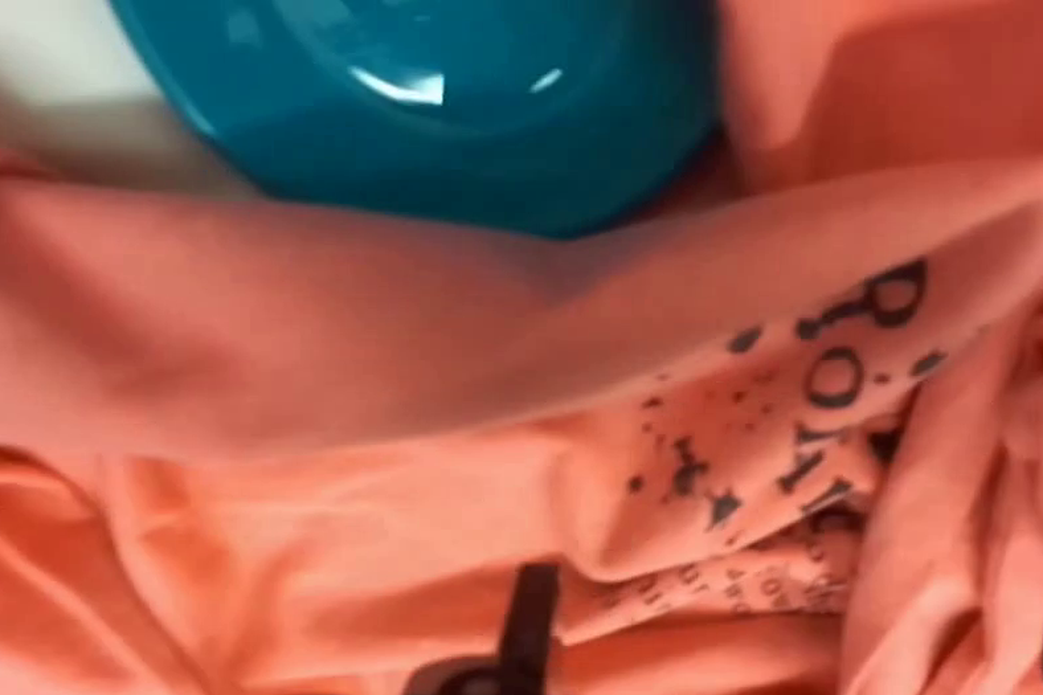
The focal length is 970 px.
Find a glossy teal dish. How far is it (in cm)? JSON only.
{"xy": [507, 114], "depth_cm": 15.9}
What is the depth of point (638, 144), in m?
0.162
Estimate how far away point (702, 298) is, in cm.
15.1
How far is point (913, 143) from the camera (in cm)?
14.9
